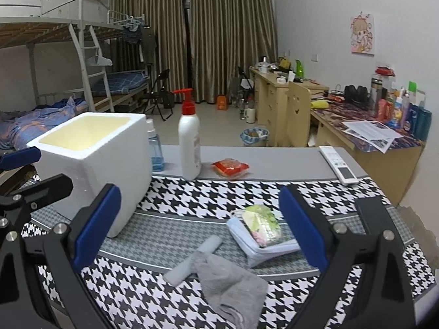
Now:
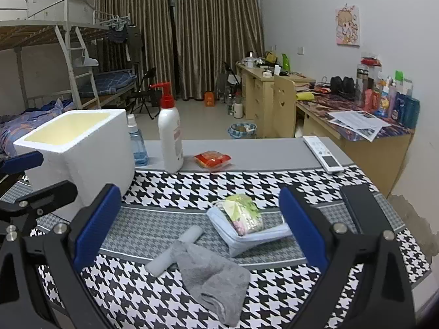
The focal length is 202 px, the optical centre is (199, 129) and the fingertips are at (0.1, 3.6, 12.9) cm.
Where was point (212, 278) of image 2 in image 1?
[231, 289]
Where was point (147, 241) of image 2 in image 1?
[165, 249]
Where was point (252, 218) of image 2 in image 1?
[271, 229]
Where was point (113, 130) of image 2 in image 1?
[133, 135]
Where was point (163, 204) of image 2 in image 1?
[181, 212]
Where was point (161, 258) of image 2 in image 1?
[180, 267]
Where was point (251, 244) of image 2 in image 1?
[271, 255]
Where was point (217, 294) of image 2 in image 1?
[235, 305]
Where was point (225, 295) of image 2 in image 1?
[244, 305]
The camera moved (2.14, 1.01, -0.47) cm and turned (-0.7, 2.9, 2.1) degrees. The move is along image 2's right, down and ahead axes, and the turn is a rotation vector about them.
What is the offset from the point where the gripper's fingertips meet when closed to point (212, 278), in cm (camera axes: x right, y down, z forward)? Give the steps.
Match in image 1: (231, 289)
Lens distortion: too large to triangulate
Estimated depth ≈ 19.9 cm
Right of the camera ≈ 1.7 cm
Down from the camera ≈ 18.4 cm
Offset = (right, down, depth) - fingertips = (1.7, 18.4, 19.9) - (0.1, 3.6, 12.9) = (1.6, 14.8, 7.0) cm
Between the fingers? no
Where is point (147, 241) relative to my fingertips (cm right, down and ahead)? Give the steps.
Match in image 1: (165, 249)
Lens distortion: too large to triangulate
Estimated depth ≈ 27.1 cm
Right of the camera ≈ -8.0 cm
Down from the camera ≈ 17.3 cm
Offset = (right, down, depth) - fingertips = (-8.0, 17.3, 27.1) - (0.1, 3.6, 12.9) = (-8.1, 13.7, 14.2) cm
Between the fingers? no
